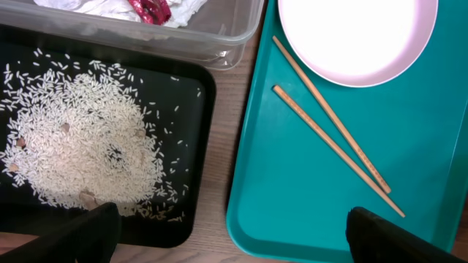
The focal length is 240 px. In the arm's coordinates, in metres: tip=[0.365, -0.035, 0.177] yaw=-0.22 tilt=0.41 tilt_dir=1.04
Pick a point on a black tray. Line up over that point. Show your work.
Black tray: pixel (28, 218)
Where the gripper would land: (213, 150)
Offset right in the picture ≈ -0.196 m
Offset up in the picture ≈ -0.069 m
Picture right, in the arm's axes = (cos(yaw), sin(yaw)) = (cos(-0.22), sin(-0.22)) = (0.976, -0.218)
Picture up, in the arm's axes = (-sin(yaw), cos(yaw)) = (0.218, 0.976)
Move = offset right × picture right + offset up × picture up = -0.196 × (0.976, -0.218) + (-0.069) × (0.218, 0.976) = (-0.206, -0.025) m
Target = tip + move = (0.365, -0.035) + (-0.206, -0.025) = (0.159, -0.060) m
Length of the move = √((-0.206)² + (-0.025)²) = 0.208 m
Lined up before moving (within 0.02 m)? 0.208 ≥ 0.02, so no
